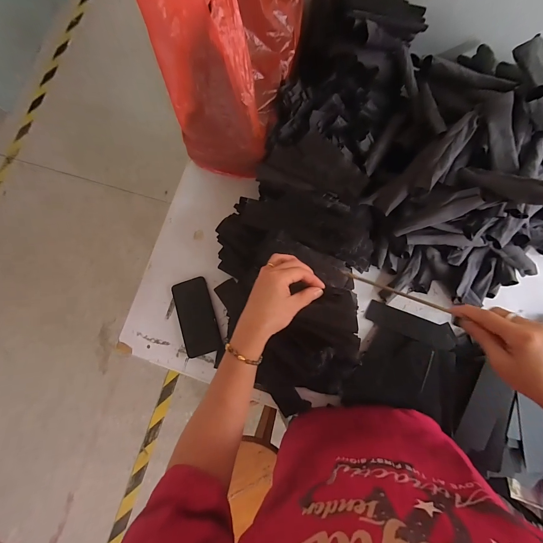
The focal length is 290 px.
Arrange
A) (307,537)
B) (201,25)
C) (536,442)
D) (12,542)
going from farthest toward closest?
(12,542) > (536,442) > (201,25) > (307,537)

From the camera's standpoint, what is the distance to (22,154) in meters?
1.67

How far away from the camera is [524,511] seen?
56.6 cm

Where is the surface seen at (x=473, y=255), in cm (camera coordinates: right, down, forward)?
(40.5, -3.3, 57.5)

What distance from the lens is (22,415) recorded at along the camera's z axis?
1487 mm

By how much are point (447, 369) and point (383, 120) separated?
503 mm

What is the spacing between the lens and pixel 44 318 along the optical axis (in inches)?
60.01

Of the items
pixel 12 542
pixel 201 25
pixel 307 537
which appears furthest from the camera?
pixel 12 542

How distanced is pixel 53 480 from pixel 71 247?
1.14 m

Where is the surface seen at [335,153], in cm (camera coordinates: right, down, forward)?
(12.4, -22.9, 55.9)

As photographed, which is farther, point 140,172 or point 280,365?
point 140,172

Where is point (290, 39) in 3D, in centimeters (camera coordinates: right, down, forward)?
(3.8, -45.4, 56.3)

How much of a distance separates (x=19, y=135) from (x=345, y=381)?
217.0 cm

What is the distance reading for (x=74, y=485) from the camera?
135.1cm

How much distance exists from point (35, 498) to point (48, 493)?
0.07 metres

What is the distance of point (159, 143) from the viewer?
1800 millimetres

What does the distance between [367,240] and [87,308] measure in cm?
147.9

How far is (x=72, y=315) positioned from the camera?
1.49 meters

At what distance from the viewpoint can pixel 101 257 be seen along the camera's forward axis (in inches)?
61.29

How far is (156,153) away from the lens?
5.844 ft

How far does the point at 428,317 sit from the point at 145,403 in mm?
1343

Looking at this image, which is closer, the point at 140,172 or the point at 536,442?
the point at 536,442

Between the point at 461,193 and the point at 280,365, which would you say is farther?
the point at 280,365
